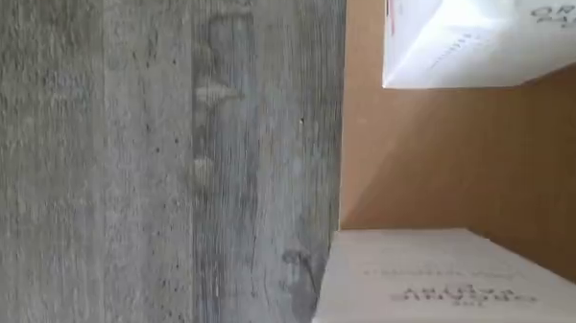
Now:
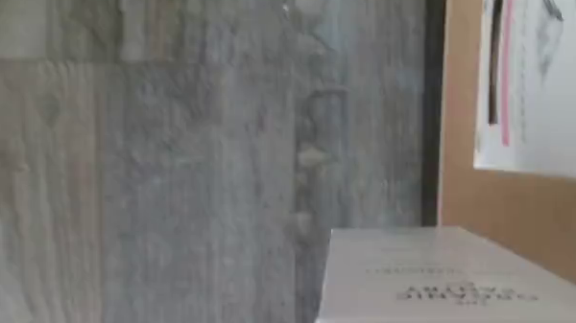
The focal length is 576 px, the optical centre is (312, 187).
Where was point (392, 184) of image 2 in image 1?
[307, 125]
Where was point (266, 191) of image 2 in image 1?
[158, 132]
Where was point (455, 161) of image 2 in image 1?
[360, 79]
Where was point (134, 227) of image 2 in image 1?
[3, 174]
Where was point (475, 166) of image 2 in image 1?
[384, 84]
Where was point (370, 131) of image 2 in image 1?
[281, 62]
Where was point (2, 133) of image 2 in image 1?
out of view
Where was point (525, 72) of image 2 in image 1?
out of view
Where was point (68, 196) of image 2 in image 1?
out of view
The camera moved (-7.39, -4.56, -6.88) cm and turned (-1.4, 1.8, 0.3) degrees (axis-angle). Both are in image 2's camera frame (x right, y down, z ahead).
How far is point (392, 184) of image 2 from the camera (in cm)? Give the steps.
Match in image 1: (307, 125)
Lens distortion: small
Without the rotation = (307, 125) rotated by (1.4, -1.8, -0.3) degrees = (288, 111)
Shift in x = 288 - 392 = -104 px
Pixels from centre = 288 - 312 = -24 px
Depth = (focal length * move right - pixels from centre * move ahead) / shift = (576 * (-7.39) - (-24) * (-6.88)) / (-104) = (-4256.64 - 165.12) / (-104) = -4421.76 / (-104) = 42.5 cm
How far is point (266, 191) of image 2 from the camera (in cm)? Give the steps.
Match in image 1: (158, 132)
Lens distortion: small
Without the rotation = (158, 132) rotated by (1.4, -1.8, -0.3) degrees = (138, 118)
Shift in x = 138 - 266 = -128 px
Pixels from centre = 138 - 312 = -174 px
Depth = (focal length * move right - pixels from centre * move ahead) / shift = (576 * (-7.39) - (-174) * (-6.88)) / (-128) = (-4256.64 - 1197.12) / (-128) = -5453.76 / (-128) = 42.6 cm
